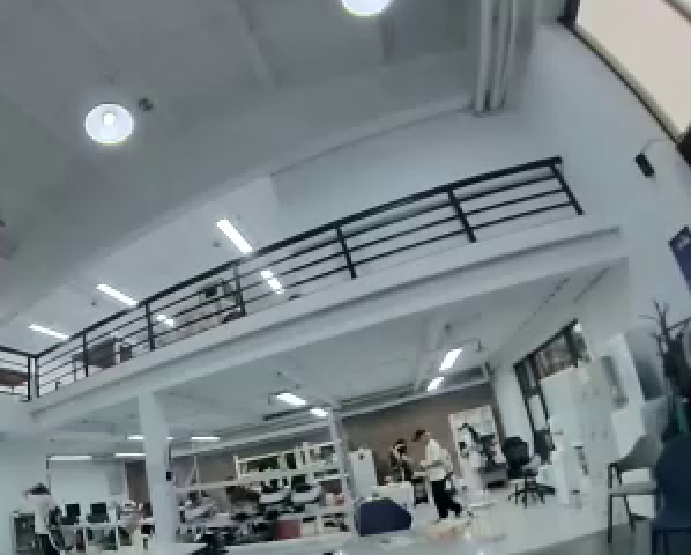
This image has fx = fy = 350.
Q: At what distance from the camera does the spot at (158, 410) appear in m? Tell me briefly.
A: Close to 3.34 metres.
Q: Tell me the distance between the camera and the spot at (431, 292). Answer in m. Tell me briefly.
A: The camera is 3.42 metres from the spot at (431, 292).
Q: Let me know the depth of the spot at (461, 197). Answer in m. Tell me briefly.
A: Maybe 4.10 metres.
Q: 3 metres: is the spot at (190, 327) farther than that from the camera?
A: Yes.
Q: How far away from the viewer does the spot at (283, 206) sit in m? Tell me briefly.
A: I'd estimate 4.64 metres.
Q: what depth is the spot at (373, 232) at
Answer in m. Tell me briefly.
A: Roughly 4.08 metres from the viewpoint.
Q: Give me the depth of the spot at (285, 248). Answer in m. Tell me briefly.
A: Roughly 4.16 metres.
Q: Judging from the image, how far is the spot at (461, 197) from the spot at (285, 248) in m? Tell me briefly.
A: They're about 2.03 metres apart.
